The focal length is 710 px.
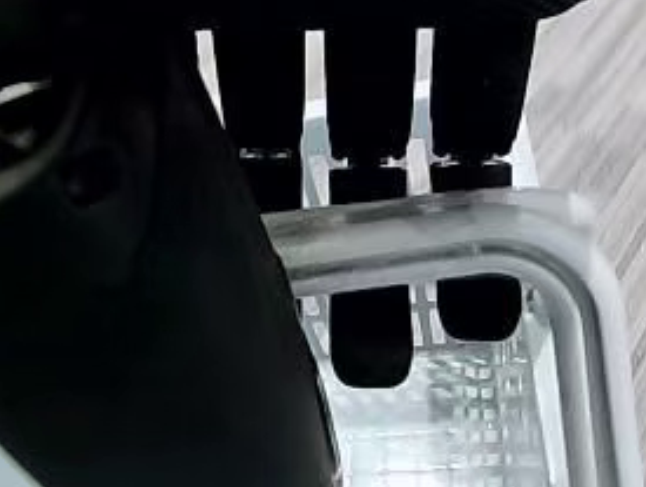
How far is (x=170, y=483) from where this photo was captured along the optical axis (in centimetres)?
8.7

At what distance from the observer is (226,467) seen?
88 mm

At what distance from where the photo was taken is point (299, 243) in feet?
0.307

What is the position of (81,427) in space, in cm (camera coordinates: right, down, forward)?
(-2.7, 2.0, 7.8)

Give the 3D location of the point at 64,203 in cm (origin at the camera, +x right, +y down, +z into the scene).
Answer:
(-2.3, -0.4, 6.3)

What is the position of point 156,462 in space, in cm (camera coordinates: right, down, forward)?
(-2.0, 2.6, 8.4)

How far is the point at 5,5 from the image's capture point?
0.060 meters

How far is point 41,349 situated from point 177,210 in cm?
1.9

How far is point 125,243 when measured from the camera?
0.222 ft

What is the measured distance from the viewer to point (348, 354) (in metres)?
0.126

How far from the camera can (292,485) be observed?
0.096 metres

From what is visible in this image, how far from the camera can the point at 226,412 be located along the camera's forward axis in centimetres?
8.5

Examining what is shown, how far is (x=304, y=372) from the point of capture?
9.5 cm

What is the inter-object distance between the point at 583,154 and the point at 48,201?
945 millimetres
